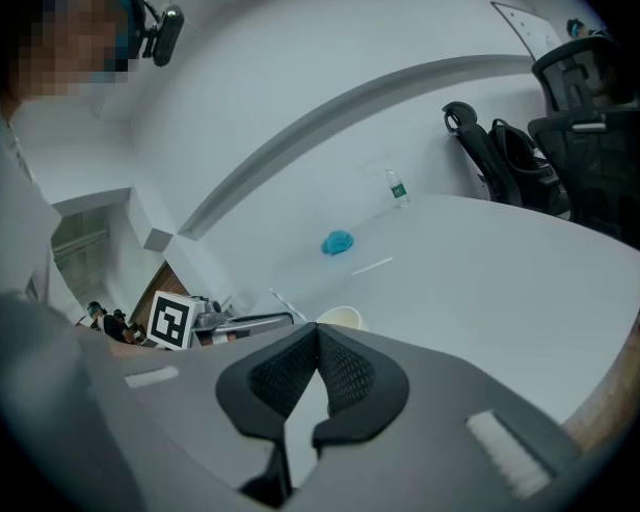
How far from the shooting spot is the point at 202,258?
130.8cm

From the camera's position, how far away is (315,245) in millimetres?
1160

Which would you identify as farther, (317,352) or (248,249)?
(248,249)

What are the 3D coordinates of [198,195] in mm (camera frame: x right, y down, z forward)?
(-933, -456, 985)

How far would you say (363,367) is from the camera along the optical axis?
64 mm

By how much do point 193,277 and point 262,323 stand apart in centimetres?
156.9

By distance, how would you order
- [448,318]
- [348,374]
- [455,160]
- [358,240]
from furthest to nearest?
[455,160] > [358,240] > [448,318] > [348,374]

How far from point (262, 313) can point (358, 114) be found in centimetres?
126.0

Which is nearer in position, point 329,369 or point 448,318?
point 329,369

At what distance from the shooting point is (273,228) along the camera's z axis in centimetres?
115.3

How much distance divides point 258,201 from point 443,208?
1126 millimetres

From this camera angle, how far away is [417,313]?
24.2cm

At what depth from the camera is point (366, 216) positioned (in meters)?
1.040

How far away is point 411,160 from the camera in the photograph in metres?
0.860

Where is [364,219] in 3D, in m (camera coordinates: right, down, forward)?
(0.306, -0.251, 1.050)

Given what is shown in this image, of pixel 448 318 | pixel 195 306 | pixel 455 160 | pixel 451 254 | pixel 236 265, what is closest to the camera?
pixel 195 306

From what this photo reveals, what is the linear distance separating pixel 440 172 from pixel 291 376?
52.03 inches

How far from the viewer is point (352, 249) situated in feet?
2.156

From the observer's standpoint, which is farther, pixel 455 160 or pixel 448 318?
pixel 455 160

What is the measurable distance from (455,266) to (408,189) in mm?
884

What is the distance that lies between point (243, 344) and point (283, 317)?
143mm

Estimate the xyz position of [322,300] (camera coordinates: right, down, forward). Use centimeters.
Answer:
(0.7, 12.9, 44.6)

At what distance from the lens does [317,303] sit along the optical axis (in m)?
0.446
